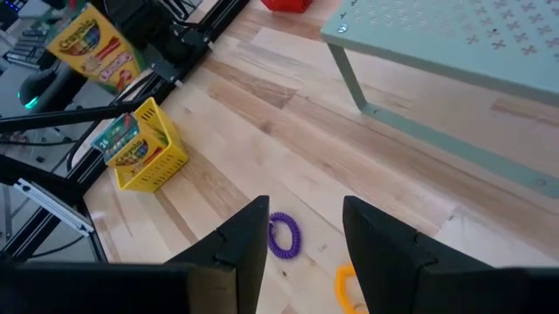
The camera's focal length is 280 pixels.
Query: From the camera, how far is the surface at 502,191? Report lengths in meters.
Result: 0.258
Query: I need to know if the surface at 509,149 is closer than 0.2 meters to the camera.
Result: No.
Query: Camera-to-surface at 534,229 range? Report lengths in meters.
Result: 0.236
Query: Please tell me the depth of the surface at 389,85 as seen from the camera. Report lengths in meters.
Result: 0.365
Query: Guess how far the surface at 222,75 is from the lens. Report lengths in meters.
Result: 0.548
